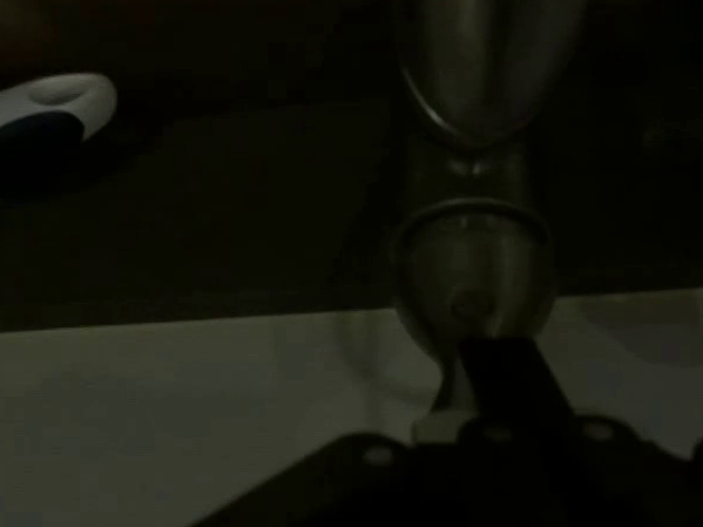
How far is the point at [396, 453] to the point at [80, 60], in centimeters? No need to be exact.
33 cm

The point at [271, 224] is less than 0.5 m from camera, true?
Yes

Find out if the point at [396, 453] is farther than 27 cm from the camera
No

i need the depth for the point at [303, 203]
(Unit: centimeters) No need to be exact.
39 cm

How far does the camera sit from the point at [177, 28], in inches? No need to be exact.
15 in

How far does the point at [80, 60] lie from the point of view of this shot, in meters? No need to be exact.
0.40 m

